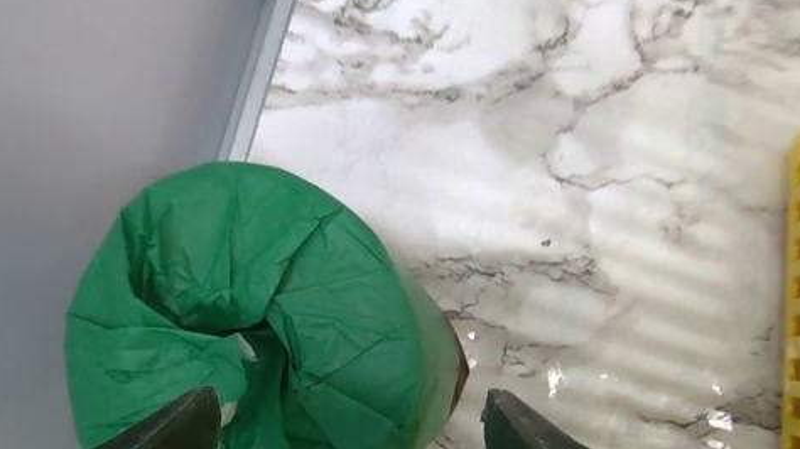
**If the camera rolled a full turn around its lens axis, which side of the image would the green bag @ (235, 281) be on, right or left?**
Left

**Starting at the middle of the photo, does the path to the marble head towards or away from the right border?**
Towards

